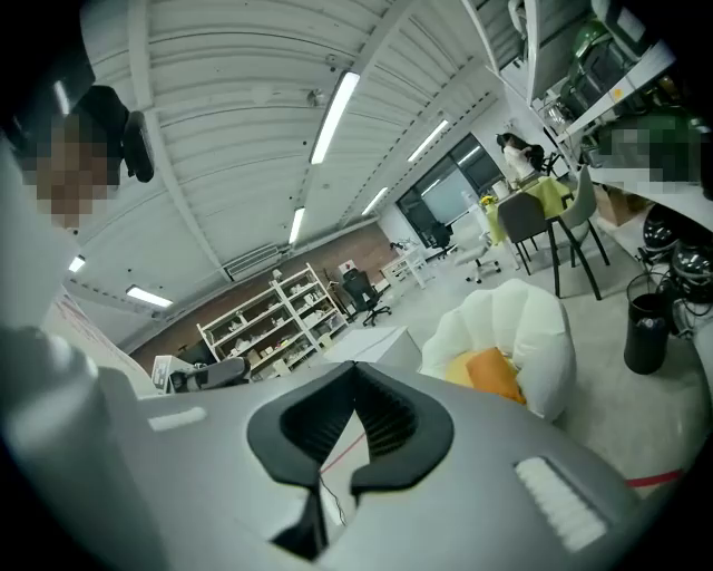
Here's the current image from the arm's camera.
distance camera point (x=435, y=317) Estimated at 1.97 m.
Is the pillow @ (x=492, y=374) less than 0.98 m away from where the picture was taken? Yes.
What's the straight distance from point (x=240, y=316) over to the pillow @ (x=492, y=374)? I get 4.00 m.
hey which is further back, point (x=284, y=213) or point (x=431, y=210) It's point (x=431, y=210).
What's the distance from my viewpoint to point (x=240, y=316)? Depth: 3.09 m.
Along the viewing direction, how far away is point (x=210, y=321)? About 3.15 m.
Depth check: is point (x=384, y=322) in front of point (x=429, y=340) from the camera's point of view? No.
